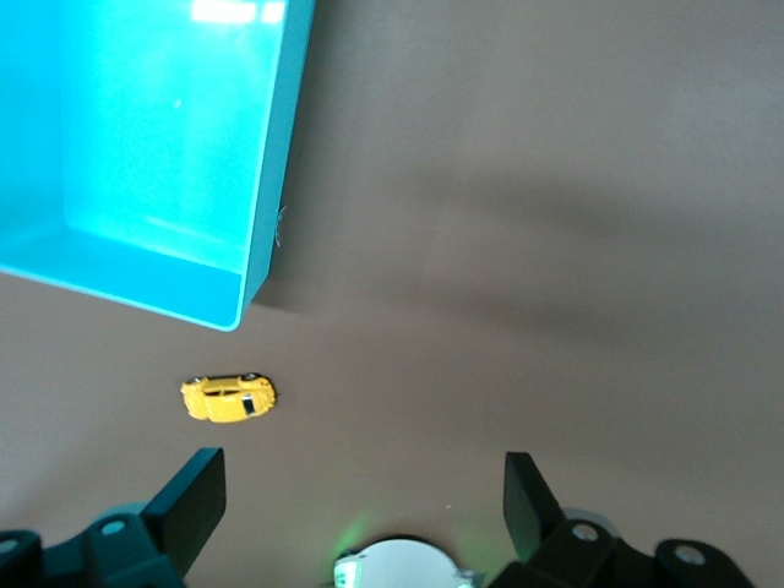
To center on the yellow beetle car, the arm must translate left.
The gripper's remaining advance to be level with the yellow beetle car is 14 inches.
